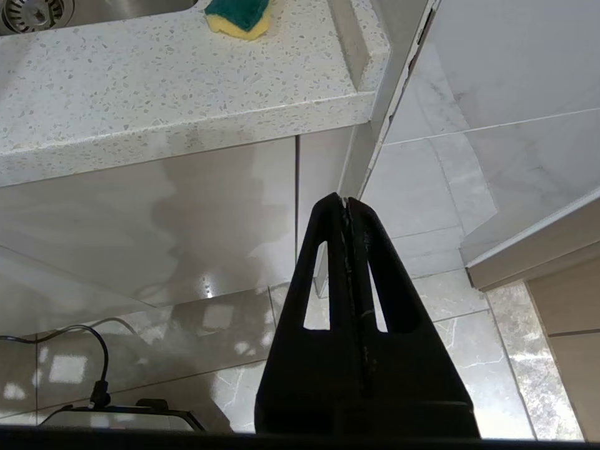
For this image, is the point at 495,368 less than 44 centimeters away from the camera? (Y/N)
N
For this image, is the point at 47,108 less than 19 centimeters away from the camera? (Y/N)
N
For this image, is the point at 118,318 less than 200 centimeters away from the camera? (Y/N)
Y
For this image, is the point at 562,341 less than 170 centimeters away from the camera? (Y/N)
Y
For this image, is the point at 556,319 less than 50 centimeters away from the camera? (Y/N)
N
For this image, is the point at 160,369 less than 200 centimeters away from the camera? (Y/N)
Y
